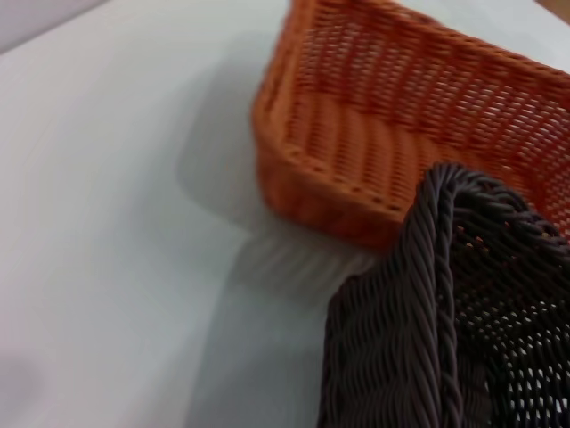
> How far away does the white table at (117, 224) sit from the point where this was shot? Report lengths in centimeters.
37.3 centimeters
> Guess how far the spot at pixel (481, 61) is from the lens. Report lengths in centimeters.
49.5 centimeters
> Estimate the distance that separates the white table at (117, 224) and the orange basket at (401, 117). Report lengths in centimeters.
29.4 centimeters
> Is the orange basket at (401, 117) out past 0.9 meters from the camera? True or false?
false
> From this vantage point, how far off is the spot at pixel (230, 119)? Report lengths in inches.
18.2 inches
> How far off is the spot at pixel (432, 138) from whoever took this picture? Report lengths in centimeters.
53.3 centimeters
